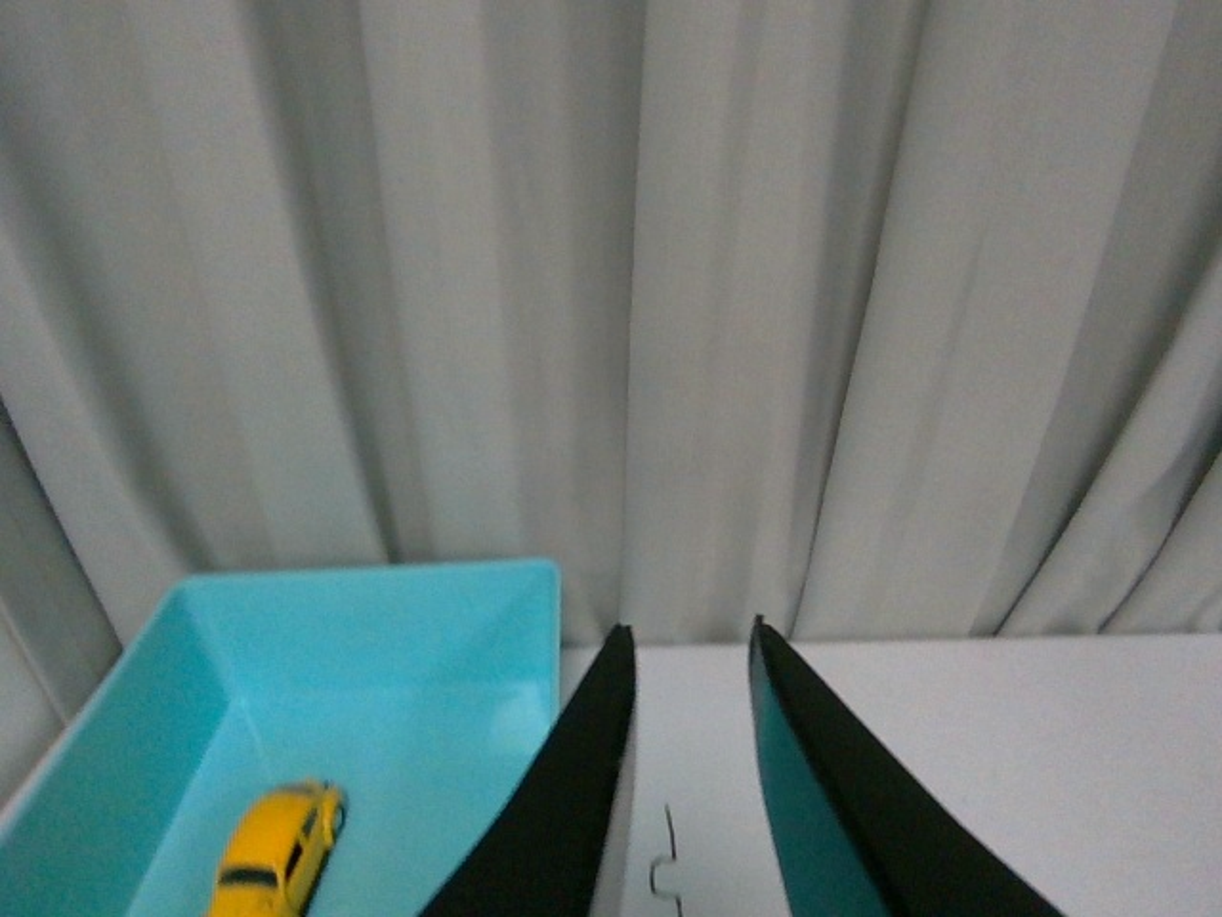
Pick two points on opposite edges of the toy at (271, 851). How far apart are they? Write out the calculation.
Actual span ≈ 4.9 cm
Endpoints: (234, 837), (321, 870)
Span in pixels = √((321 − 234)² + (870 − 837)²) = 93 px
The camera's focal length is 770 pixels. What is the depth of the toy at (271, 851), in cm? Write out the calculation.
Distance from the camera = focal length × actual span / span in pixels = 770 × 4.9 / 93 = 40.6 cm
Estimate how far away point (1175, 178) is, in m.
0.387
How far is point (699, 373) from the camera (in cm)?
42.4
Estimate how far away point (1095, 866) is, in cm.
42.1
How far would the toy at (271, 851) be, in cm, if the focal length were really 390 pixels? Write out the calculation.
Distance from the camera = focal length × actual span / span in pixels = 390 × 4.9 / 93 = 20.5 cm
